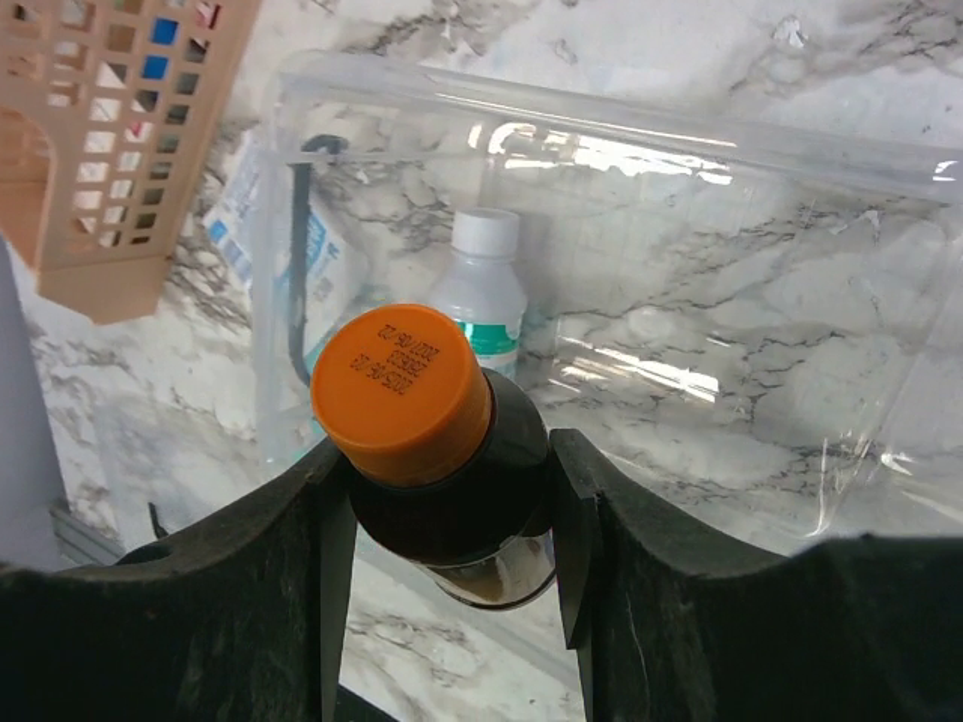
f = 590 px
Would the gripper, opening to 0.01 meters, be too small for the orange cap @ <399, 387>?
Yes.
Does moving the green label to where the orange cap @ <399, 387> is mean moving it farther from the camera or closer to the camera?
closer
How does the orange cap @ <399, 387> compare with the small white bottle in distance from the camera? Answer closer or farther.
closer
